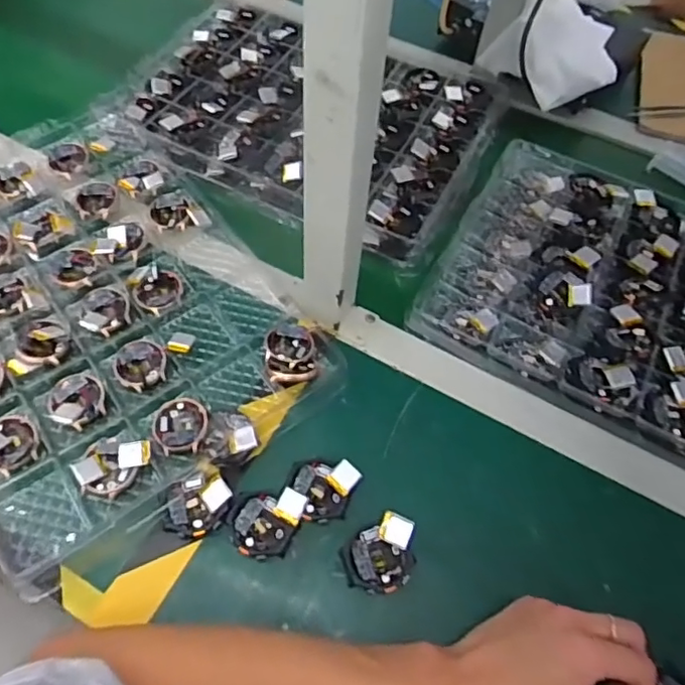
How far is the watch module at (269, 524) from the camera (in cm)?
45.0
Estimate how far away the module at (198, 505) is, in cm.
45.4
